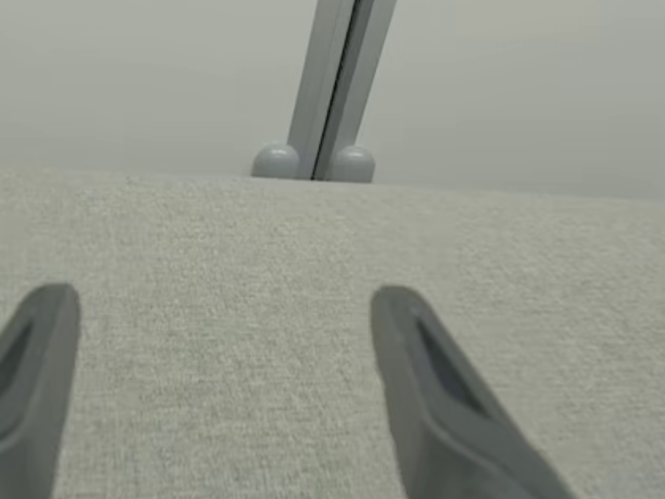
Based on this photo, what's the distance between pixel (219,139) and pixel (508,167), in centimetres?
27.9 cm
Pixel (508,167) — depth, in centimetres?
75.3 cm or so.
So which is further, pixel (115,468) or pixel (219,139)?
I'd go with pixel (219,139).
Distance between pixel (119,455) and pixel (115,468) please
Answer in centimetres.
Roughly 0.5 cm.
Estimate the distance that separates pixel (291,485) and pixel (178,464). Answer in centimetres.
I get 3.0 cm.
